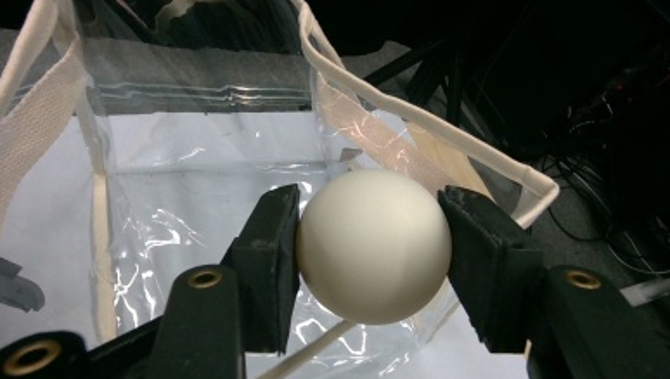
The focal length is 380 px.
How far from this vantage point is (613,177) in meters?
1.450

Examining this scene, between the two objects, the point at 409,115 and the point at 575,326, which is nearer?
the point at 575,326

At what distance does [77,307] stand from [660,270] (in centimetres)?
176.4

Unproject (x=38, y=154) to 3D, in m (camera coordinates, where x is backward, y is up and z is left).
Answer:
(-0.175, 0.016, 0.137)

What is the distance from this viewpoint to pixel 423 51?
4.378 feet

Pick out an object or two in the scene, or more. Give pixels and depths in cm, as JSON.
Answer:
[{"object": "white ball", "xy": [373, 256], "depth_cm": 8.1}]

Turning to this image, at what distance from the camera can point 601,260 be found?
1348 millimetres

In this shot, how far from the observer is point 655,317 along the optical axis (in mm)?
1242

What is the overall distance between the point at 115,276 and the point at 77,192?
0.276 feet

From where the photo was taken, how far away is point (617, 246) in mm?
1392

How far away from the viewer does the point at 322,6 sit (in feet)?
3.733

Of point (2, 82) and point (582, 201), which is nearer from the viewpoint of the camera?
point (2, 82)

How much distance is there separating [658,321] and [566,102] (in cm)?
80.1

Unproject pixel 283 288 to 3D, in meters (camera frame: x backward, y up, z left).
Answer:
(-0.075, -0.020, 0.010)

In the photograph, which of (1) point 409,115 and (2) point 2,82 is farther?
(1) point 409,115

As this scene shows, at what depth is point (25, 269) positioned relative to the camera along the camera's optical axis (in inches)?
10.63

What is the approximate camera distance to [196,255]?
0.313 m

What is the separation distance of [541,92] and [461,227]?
146.6 centimetres
